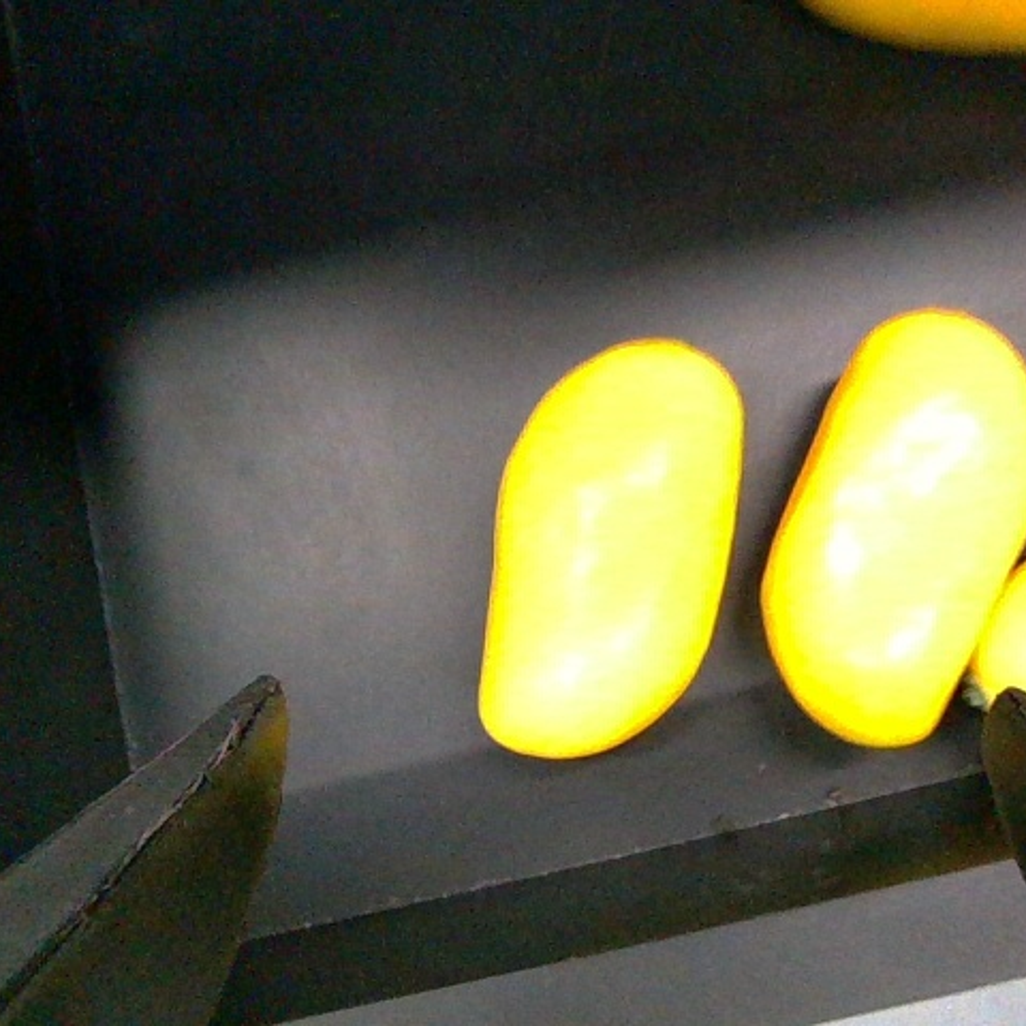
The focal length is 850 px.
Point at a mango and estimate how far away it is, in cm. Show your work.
Pixel: (616, 546)
Opposite edges: (586, 755), (637, 341)
Size in pixels = √((637 − 586)² + (755 − 341)²) = 417 px
Actual size ≈ 9.4 cm
Distance = focal length × actual size ÷ size in pixels = 850 × 9.4 ÷ 417 = 19.2 cm
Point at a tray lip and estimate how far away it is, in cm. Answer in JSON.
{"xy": [738, 845], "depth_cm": 19.7}
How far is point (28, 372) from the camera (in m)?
0.217
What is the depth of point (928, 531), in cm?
17.1
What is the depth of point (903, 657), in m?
0.170
